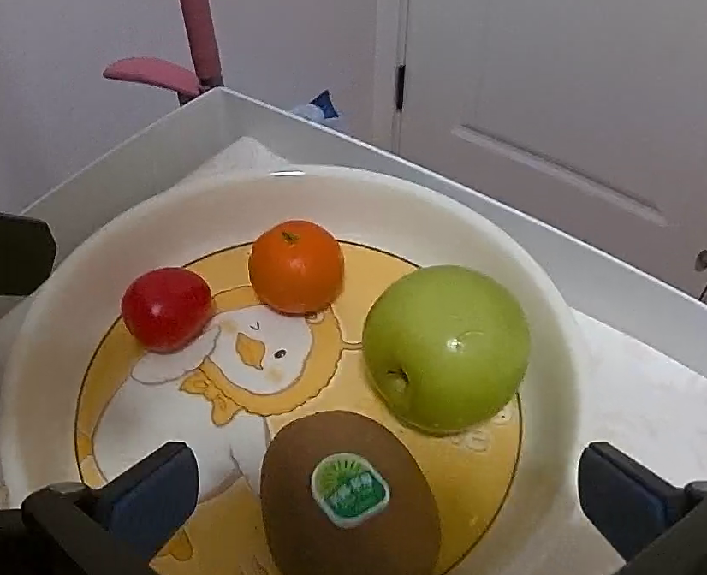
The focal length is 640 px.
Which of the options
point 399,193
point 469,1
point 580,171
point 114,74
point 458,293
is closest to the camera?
point 458,293

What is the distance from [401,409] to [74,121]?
2.420 feet

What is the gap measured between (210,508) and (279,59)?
999 mm

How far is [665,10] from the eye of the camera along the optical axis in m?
0.888

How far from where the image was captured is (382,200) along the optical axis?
265mm

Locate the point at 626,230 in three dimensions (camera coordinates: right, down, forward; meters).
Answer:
(0.553, -0.119, 1.214)

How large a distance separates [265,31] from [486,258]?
2.926ft

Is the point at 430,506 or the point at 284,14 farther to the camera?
the point at 284,14

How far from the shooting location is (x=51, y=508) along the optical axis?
8.2 cm

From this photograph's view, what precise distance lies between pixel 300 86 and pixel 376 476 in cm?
108.7

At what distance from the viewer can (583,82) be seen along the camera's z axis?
107.2 cm

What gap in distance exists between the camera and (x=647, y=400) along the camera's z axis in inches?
9.01

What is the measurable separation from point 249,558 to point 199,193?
14.8cm

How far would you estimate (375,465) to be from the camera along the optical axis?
0.169m

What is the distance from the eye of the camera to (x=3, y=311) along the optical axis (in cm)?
24.2

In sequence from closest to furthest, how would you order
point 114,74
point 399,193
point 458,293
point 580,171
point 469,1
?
point 458,293 < point 399,193 < point 114,74 < point 469,1 < point 580,171

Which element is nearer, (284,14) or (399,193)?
(399,193)

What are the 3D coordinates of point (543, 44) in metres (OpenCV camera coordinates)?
(0.343, -0.448, 1.075)

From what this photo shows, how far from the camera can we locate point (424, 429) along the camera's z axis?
206mm

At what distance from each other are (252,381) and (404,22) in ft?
3.777

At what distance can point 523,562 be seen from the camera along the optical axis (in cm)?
15.9

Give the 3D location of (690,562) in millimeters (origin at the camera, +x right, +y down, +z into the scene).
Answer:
(42, 34, 66)

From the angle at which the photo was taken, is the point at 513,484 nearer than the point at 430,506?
No
